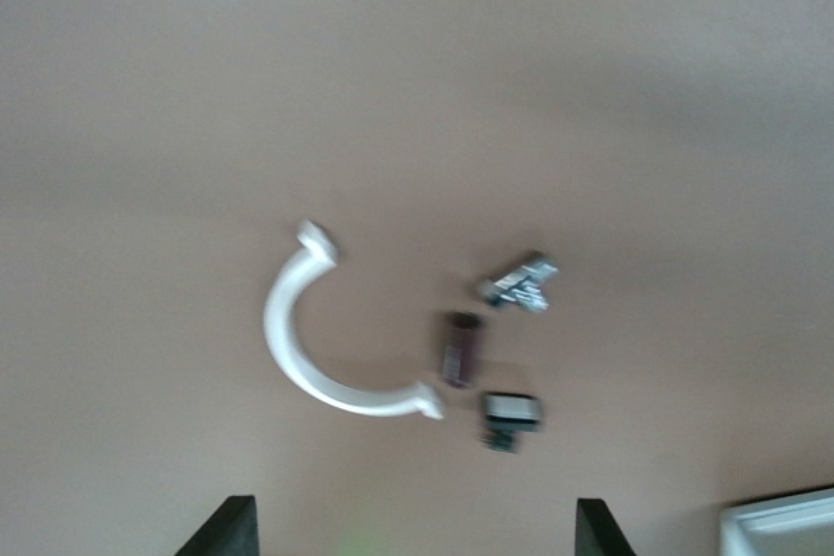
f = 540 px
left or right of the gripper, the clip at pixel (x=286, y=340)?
Left.
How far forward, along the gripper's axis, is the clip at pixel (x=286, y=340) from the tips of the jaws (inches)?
11.5 inches.
